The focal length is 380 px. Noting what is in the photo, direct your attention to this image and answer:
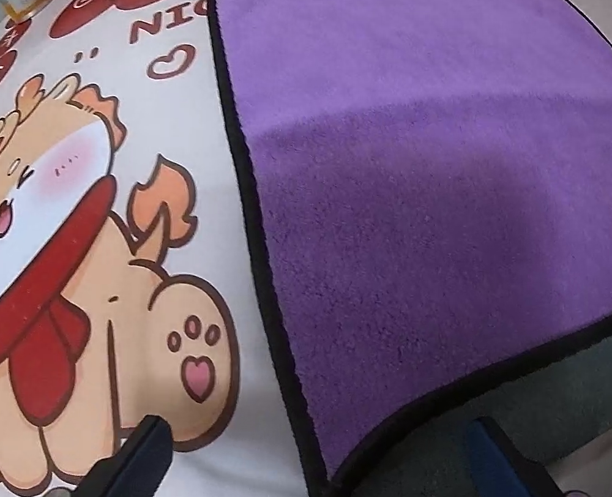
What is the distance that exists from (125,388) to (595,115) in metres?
0.276

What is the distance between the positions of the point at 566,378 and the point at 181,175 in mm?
176

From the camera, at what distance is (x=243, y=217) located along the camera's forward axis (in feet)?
0.484

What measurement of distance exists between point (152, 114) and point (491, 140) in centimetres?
16.5

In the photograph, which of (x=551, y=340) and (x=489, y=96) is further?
(x=489, y=96)

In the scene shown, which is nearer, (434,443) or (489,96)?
(434,443)

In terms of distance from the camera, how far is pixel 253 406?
0.124m

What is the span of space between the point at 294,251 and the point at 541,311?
9.9 cm

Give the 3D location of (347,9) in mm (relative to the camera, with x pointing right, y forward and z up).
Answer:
(23, 192, 145)

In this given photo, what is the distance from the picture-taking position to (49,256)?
15.2cm

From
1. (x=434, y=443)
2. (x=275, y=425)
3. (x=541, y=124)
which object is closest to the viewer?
(x=434, y=443)

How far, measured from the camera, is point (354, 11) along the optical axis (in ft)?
0.628

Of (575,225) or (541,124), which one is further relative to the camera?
(541,124)

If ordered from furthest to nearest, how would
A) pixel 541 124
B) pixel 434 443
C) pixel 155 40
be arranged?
pixel 155 40
pixel 541 124
pixel 434 443

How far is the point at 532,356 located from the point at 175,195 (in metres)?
0.156

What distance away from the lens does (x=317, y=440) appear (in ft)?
0.374

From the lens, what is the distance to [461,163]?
0.490ft

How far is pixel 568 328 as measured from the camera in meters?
0.121

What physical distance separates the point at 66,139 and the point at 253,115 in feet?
0.370

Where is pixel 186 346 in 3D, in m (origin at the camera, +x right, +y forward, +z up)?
(-0.045, 0.133, -0.035)

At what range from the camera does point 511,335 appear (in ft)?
0.399

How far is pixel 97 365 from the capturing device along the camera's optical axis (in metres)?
0.132

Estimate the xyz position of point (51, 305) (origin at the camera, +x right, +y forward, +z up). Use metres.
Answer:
(-0.117, 0.143, -0.021)
